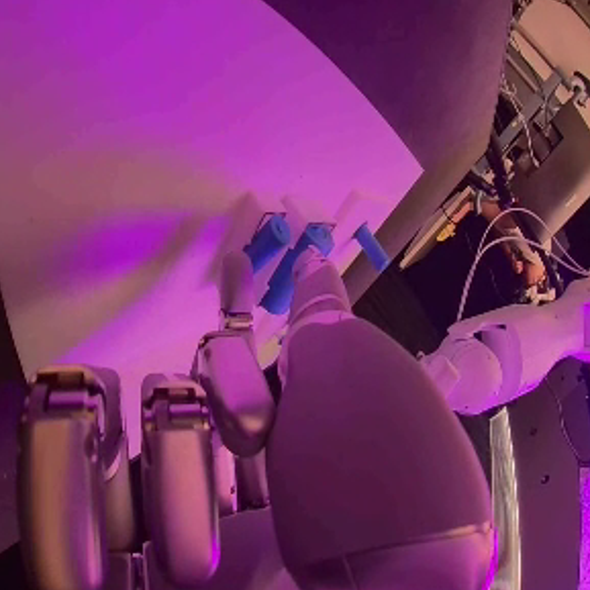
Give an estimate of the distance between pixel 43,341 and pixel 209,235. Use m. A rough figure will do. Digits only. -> 0.09
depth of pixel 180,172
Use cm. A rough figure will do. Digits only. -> 10
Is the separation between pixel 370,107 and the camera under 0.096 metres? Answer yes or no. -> No
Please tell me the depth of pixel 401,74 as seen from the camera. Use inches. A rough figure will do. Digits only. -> 6
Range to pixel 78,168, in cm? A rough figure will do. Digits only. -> 6
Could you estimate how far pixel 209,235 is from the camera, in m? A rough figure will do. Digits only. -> 0.13
